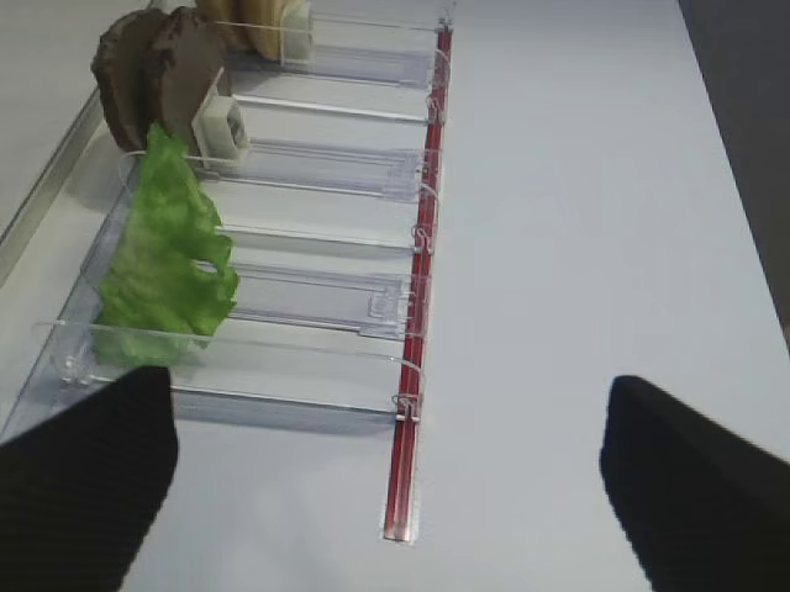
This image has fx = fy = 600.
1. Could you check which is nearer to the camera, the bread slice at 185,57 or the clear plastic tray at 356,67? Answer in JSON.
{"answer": "bread slice"}
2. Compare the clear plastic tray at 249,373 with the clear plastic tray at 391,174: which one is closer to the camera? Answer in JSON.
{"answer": "clear plastic tray at 249,373"}
